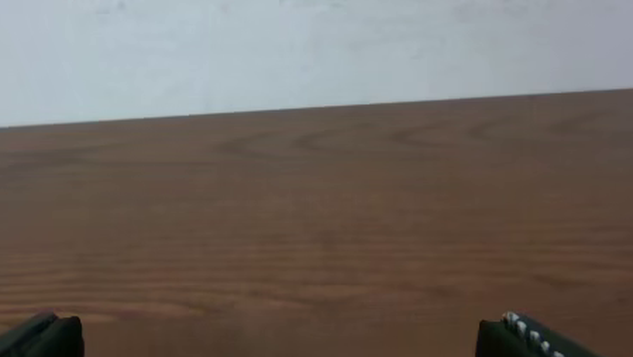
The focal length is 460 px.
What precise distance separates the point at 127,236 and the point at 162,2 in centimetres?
28.2

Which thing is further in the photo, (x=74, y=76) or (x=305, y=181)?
(x=74, y=76)

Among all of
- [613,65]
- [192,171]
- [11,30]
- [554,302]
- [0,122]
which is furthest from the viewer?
[613,65]

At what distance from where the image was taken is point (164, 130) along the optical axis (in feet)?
1.82

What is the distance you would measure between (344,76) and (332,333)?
14.49 inches

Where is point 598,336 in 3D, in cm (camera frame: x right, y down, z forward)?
(17.9, 10.1, 30.4)

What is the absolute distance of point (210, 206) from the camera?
0.42m

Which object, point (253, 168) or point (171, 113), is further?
point (171, 113)

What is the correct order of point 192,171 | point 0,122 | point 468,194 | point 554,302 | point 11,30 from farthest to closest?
point 0,122
point 11,30
point 192,171
point 468,194
point 554,302

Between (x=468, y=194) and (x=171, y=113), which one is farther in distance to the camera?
(x=171, y=113)

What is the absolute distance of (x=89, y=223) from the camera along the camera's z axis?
1.300 ft

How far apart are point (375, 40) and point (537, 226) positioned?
0.957ft

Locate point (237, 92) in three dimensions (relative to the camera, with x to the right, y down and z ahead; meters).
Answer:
(-0.101, -0.109, 0.576)

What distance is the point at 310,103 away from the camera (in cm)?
59.9

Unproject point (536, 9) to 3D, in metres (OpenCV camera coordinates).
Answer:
(0.268, -0.207, 0.578)

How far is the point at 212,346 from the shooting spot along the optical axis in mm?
290

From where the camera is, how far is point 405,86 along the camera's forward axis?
0.60m

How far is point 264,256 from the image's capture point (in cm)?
36.3

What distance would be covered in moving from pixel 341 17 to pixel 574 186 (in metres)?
0.31

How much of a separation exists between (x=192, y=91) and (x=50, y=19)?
0.592ft

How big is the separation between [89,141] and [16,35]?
0.15 meters

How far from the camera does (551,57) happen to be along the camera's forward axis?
0.61 metres

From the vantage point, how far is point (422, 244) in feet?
1.24
